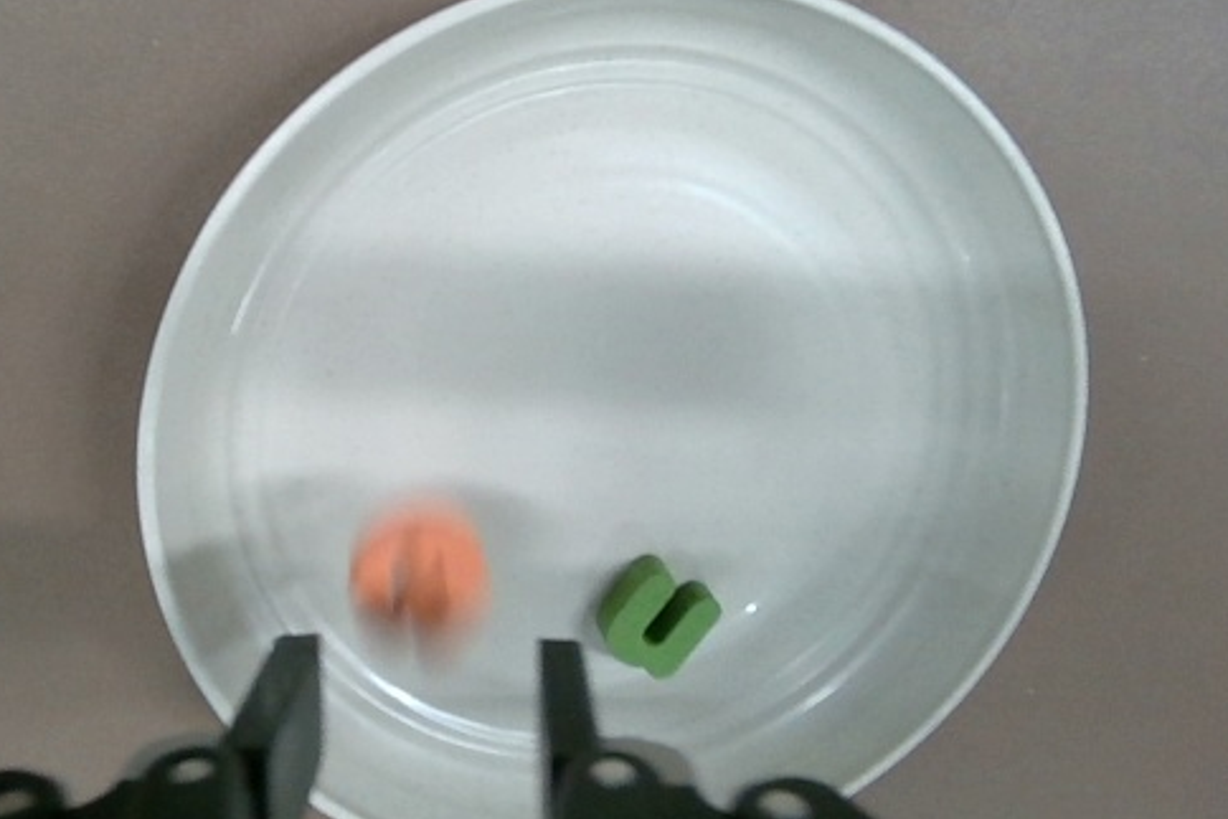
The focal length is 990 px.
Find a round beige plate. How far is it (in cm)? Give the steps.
Location: (899, 211)
Opposite edges: (143, 527), (1077, 288)
Size in pixels = √((1077 - 143)² + (527 - 288)²) = 964 px
Actual size ≈ 19.4 cm
Distance = focal length · actual size / size in pixels = 990 · 19.4 / 964 = 19.9 cm
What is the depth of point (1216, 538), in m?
0.26
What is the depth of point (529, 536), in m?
0.22
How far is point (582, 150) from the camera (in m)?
0.20
